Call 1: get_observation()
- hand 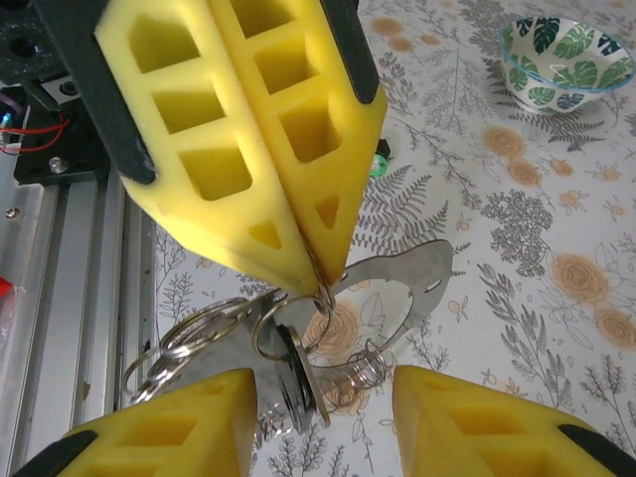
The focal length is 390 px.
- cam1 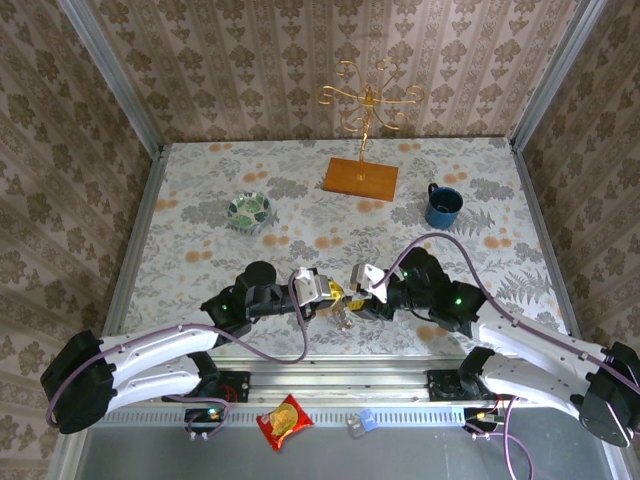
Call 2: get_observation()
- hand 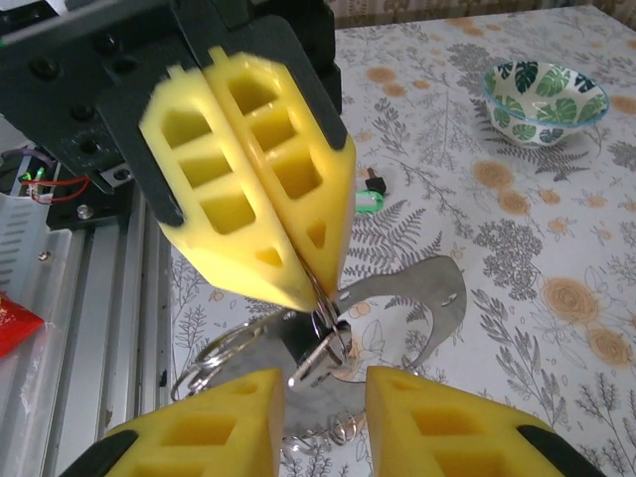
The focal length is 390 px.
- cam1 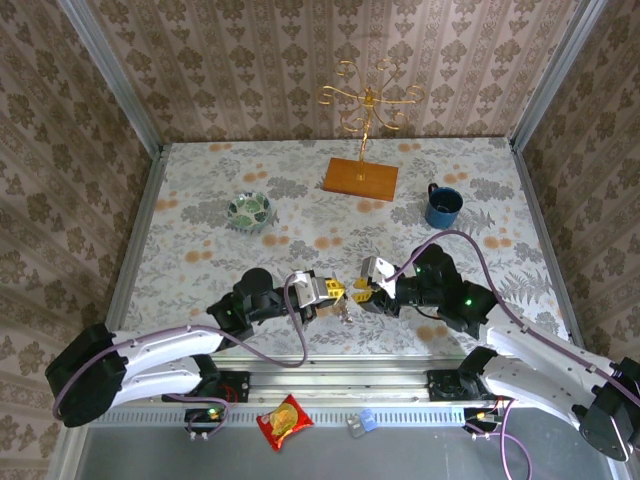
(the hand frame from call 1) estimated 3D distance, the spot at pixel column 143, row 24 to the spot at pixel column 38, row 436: 251 millimeters
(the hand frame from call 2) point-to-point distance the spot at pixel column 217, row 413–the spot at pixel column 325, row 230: 46 millimeters
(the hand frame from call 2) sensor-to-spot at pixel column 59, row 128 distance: 109 millimeters
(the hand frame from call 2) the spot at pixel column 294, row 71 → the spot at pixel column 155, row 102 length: 35 millimeters
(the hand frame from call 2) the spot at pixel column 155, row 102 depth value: 93 millimeters
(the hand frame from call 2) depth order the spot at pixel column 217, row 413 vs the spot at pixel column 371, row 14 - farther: the spot at pixel column 371, row 14
